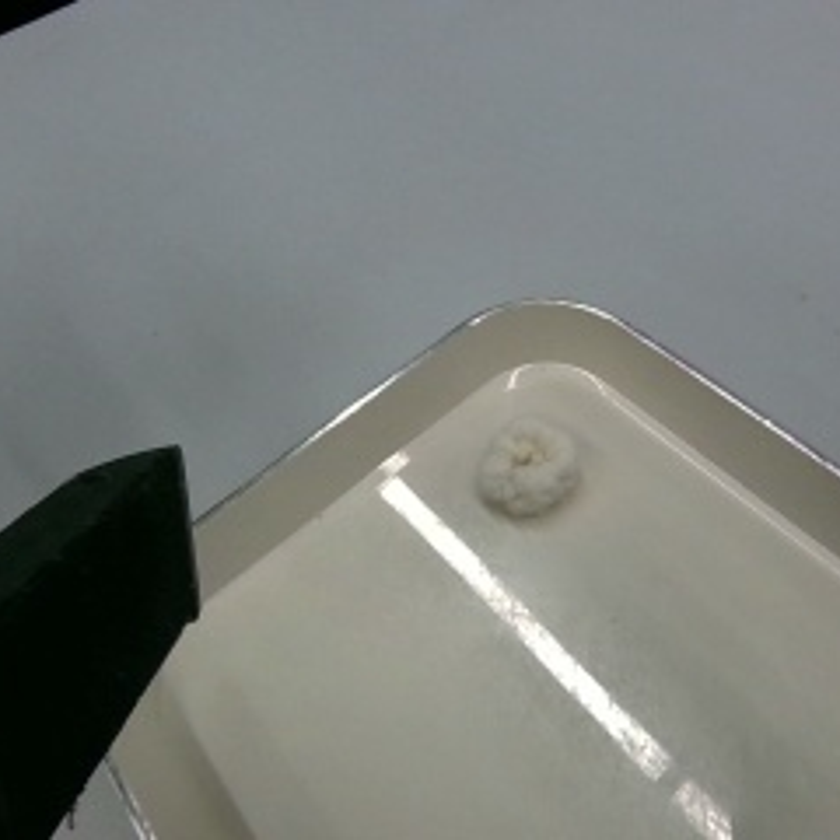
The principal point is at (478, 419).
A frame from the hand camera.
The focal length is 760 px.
Query: x, y, z in centimeters of the white puff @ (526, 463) relative to the camera (x right, y down, z forward)?
Result: 1.2, 1.1, 18.2
